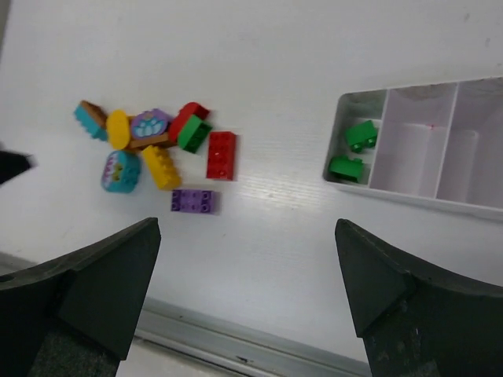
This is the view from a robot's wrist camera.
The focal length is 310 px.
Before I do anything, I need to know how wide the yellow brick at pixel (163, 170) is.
About 3.3 centimetres
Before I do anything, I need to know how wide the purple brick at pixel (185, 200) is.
About 2.9 centimetres
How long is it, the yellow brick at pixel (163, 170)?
About 6.9 centimetres
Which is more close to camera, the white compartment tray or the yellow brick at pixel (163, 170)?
The white compartment tray
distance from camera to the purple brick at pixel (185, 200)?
About 41.7 centimetres
